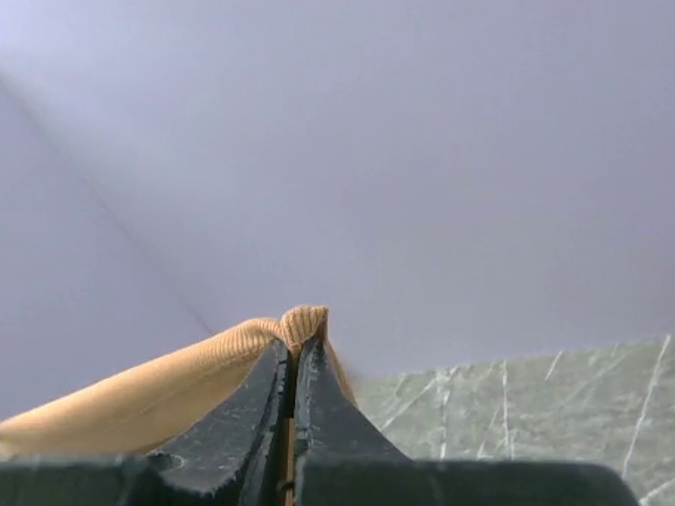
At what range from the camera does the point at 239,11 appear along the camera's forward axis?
76.6 centimetres

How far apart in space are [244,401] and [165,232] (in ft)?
3.38

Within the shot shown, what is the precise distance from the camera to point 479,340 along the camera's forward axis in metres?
0.96

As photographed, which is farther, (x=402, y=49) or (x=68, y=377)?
(x=68, y=377)

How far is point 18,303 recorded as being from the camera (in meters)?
0.93

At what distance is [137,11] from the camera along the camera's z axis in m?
0.82

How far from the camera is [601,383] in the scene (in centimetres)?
82.1

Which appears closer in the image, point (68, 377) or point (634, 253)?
point (634, 253)

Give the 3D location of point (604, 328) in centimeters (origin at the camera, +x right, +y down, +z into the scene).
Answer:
(39.3, 11.2, 86.4)

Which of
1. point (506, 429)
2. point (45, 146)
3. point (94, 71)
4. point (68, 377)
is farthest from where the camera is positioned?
point (45, 146)

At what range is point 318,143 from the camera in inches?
33.25

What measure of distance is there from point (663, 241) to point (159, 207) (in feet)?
2.61

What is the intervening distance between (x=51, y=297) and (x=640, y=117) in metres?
0.92

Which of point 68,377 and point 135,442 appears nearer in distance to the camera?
point 135,442

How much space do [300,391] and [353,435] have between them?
24 millimetres

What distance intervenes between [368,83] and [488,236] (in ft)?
0.89

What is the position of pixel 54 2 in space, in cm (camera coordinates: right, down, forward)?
(-41.7, -36.9, 85.4)

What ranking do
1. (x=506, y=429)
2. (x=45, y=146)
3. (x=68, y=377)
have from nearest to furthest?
(x=506, y=429), (x=68, y=377), (x=45, y=146)

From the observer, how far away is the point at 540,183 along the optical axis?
0.76 meters

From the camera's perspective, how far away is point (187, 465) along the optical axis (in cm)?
7.0

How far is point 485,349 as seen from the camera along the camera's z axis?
0.97m

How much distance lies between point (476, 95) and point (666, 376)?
0.45 metres

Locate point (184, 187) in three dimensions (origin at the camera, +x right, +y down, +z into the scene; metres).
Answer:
(-0.261, -0.111, 0.991)
